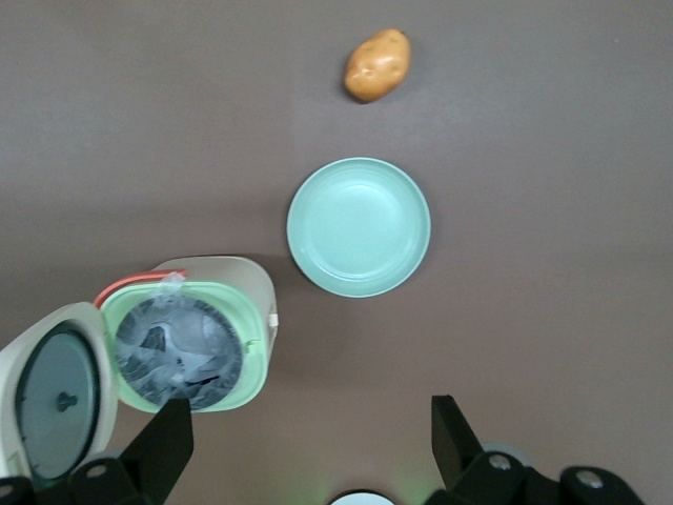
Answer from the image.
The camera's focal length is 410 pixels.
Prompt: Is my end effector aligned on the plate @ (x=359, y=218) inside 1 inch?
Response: no

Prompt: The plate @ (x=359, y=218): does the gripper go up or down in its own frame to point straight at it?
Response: up

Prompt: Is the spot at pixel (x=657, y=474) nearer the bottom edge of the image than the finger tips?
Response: yes

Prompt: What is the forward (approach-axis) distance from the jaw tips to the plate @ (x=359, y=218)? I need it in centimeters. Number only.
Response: 43.6

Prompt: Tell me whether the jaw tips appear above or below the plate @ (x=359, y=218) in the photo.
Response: below

